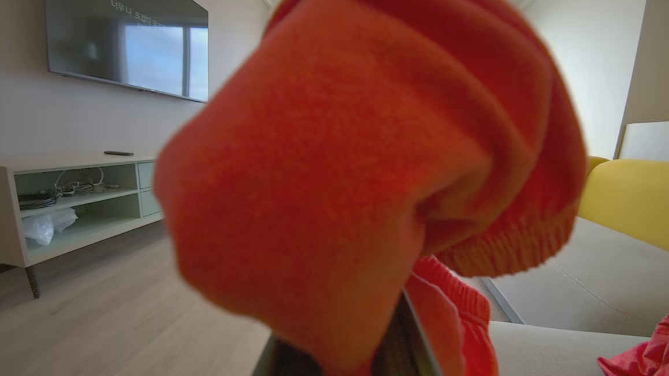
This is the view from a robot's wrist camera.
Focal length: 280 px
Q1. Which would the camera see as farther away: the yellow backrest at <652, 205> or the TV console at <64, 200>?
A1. TV console

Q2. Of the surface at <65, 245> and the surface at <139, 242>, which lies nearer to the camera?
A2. surface at <65, 245>

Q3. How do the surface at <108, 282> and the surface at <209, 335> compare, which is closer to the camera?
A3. surface at <209, 335>

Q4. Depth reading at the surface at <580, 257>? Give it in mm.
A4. 762

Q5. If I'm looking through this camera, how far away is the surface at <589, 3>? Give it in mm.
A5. 1764

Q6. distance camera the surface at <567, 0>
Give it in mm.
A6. 2010

